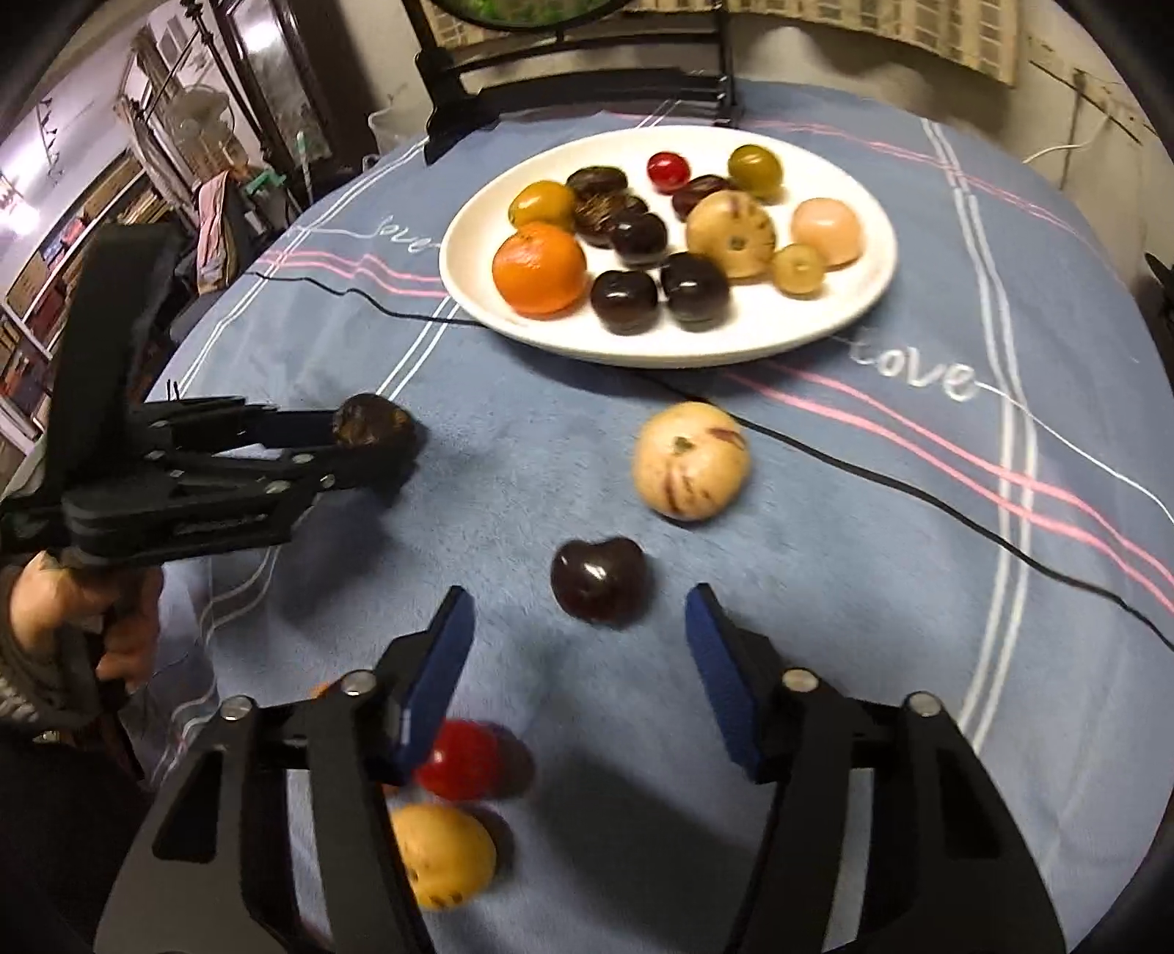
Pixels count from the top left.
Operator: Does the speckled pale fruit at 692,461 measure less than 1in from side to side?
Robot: no
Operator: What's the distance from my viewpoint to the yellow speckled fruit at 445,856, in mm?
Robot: Roughly 92mm.
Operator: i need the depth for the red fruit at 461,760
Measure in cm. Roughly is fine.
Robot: That's 11cm.
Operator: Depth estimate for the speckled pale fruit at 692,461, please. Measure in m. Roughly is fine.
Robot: It's roughly 0.14m from the lens.
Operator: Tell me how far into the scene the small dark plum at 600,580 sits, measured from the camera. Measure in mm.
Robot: The camera is 137mm from the small dark plum at 600,580.
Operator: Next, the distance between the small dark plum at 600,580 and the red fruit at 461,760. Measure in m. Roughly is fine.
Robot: That's roughly 0.07m.
